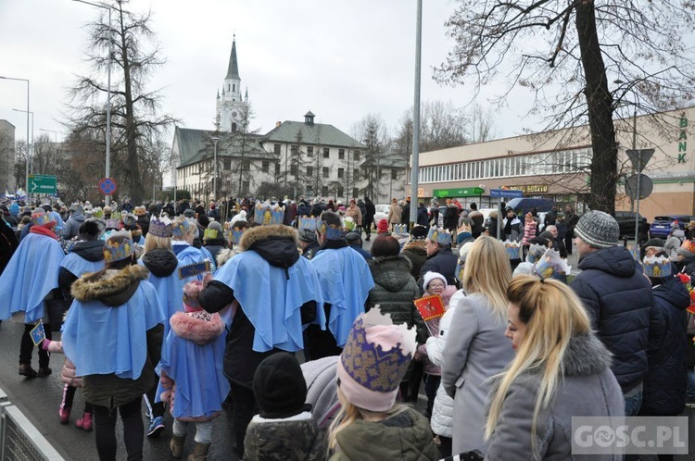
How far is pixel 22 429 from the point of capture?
265cm

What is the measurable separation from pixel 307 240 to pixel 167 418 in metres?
3.29

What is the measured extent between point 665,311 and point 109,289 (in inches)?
158

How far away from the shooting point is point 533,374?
211 centimetres

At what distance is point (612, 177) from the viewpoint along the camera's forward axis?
1136cm

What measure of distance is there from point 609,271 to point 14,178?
282 ft

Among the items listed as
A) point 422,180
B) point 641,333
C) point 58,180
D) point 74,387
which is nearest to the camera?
point 641,333

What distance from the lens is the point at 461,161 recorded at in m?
67.2

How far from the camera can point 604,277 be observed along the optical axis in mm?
3641

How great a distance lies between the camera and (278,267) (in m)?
4.35

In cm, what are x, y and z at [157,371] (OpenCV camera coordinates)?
(-173, 129, 526)

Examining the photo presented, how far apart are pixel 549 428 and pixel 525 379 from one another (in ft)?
0.60

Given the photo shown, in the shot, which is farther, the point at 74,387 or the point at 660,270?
the point at 74,387

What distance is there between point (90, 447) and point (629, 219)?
31066 mm

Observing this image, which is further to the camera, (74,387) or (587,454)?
(74,387)

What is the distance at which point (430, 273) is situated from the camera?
5.43 m

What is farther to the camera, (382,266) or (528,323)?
(382,266)

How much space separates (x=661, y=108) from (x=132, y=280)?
1039 cm

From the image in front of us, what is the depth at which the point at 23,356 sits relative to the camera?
6.91 meters

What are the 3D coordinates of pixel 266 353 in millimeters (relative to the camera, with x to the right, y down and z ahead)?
(-594, 899, 4227)

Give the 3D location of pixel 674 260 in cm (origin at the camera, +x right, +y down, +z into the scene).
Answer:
(524, 48, 926)

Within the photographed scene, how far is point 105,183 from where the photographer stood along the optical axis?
21359 mm

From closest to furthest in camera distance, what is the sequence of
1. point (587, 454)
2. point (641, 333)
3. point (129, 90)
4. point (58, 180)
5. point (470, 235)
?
point (587, 454)
point (641, 333)
point (470, 235)
point (129, 90)
point (58, 180)
